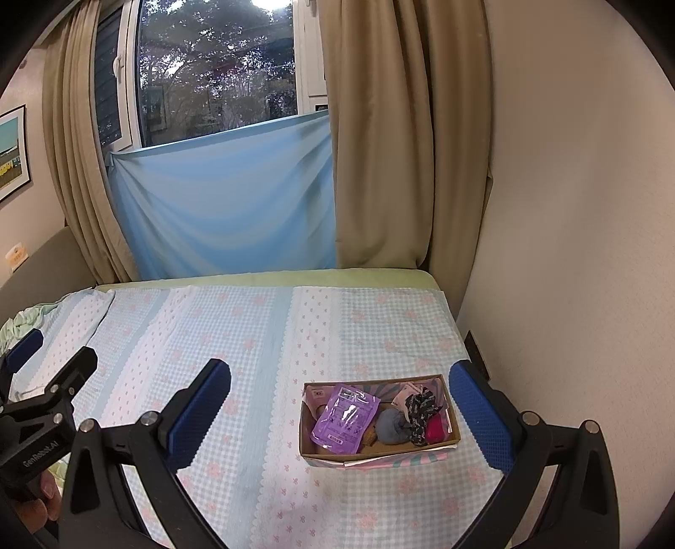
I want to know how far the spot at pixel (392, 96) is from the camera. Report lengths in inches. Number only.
25.0
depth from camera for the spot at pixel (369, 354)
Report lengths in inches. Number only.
27.3
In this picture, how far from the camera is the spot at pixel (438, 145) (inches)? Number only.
28.5
